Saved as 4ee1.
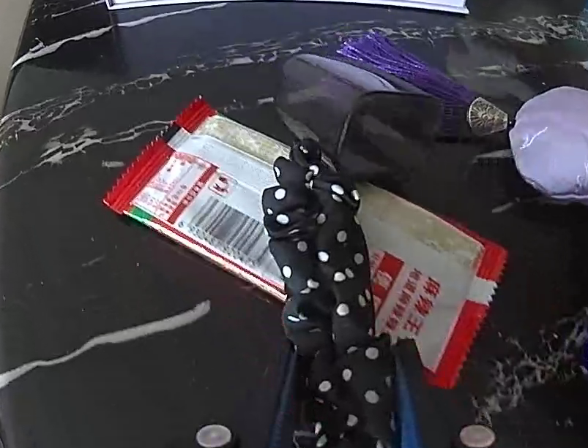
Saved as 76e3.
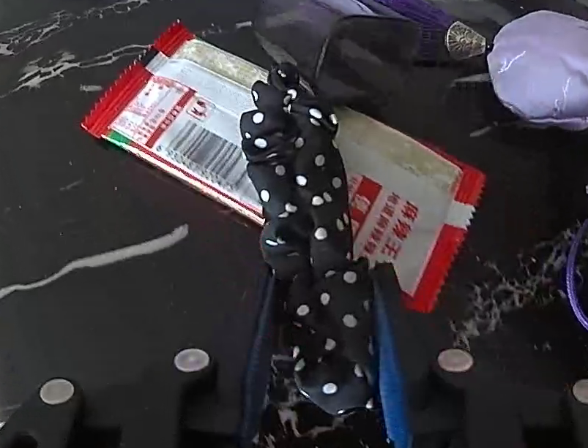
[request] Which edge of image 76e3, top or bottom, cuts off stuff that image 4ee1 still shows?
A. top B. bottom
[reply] A. top
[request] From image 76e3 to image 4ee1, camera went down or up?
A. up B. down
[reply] A. up
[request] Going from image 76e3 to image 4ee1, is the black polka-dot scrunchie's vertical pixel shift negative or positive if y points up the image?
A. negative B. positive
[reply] A. negative
